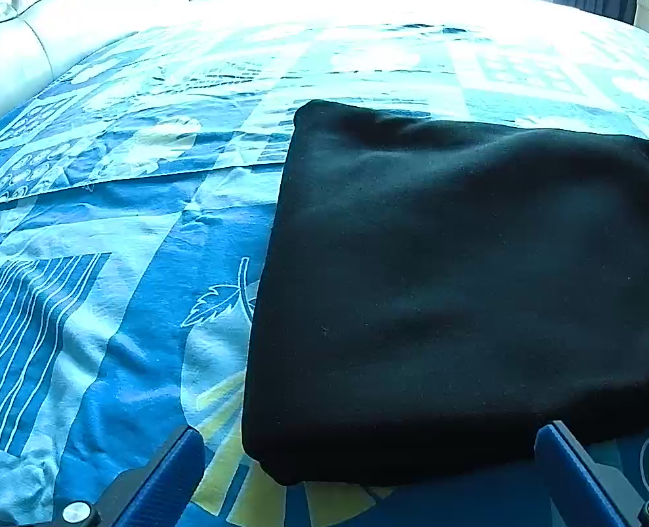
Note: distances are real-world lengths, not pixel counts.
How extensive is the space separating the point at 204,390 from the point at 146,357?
0.044 m

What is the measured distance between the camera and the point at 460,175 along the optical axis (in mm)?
198

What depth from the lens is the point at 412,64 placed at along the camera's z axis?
0.491 metres

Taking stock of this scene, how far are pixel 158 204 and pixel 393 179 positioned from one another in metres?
0.200

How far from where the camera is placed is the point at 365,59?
1.703 ft

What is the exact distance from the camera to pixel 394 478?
0.133m

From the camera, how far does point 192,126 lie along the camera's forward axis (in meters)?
0.412

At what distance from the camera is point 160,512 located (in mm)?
78

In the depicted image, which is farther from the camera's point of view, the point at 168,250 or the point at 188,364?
the point at 168,250

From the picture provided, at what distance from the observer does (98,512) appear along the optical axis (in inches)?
2.52

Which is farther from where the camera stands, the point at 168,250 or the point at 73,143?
the point at 73,143

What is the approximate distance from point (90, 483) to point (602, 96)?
2.140ft

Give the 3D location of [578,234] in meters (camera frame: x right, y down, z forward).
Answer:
(0.121, -0.017, 0.167)

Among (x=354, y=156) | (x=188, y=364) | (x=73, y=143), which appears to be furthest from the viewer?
(x=73, y=143)

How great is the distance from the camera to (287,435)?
0.119 meters

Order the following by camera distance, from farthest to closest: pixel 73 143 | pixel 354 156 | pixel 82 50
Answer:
1. pixel 82 50
2. pixel 73 143
3. pixel 354 156

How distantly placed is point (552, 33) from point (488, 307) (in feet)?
2.970

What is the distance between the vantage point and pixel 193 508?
137 millimetres

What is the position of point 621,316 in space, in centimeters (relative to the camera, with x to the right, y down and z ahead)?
(12.2, 1.9, 13.3)

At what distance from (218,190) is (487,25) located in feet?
2.439

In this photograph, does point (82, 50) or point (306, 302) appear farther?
point (82, 50)

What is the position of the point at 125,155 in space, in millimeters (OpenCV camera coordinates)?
(-218, -122, 391)

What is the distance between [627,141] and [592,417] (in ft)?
0.688
